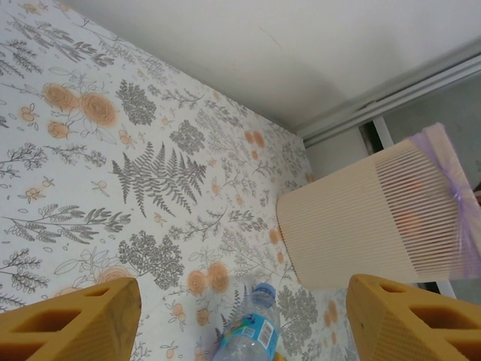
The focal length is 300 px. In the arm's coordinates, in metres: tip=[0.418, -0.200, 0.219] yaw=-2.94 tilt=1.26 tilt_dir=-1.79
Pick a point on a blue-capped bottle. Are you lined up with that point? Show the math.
Blue-capped bottle: at (249, 338)
Where the gripper would land if lowered straight down: (7, 342)
Offset right in the image ≈ 0.192 m
Offset up in the image ≈ 0.015 m
Image right, in the arm's axes = (cos(yaw), sin(yaw)) = (cos(-2.94), sin(-2.94)) = (-0.980, -0.200)
Image up, in the arm's axes = (-sin(yaw), cos(yaw)) = (0.200, -0.980)
Move = offset right * image right + offset up * image up = 0.192 * (-0.980, -0.200) + 0.015 * (0.200, -0.980) = (-0.185, -0.053) m
New position = tip + move = (0.418, -0.200) + (-0.185, -0.053) = (0.233, -0.253) m
Length of the move = sqrt((-0.185)^2 + (-0.053)^2) = 0.192 m
Lined up (within 0.02 m)? 0.192 >= 0.02, so no
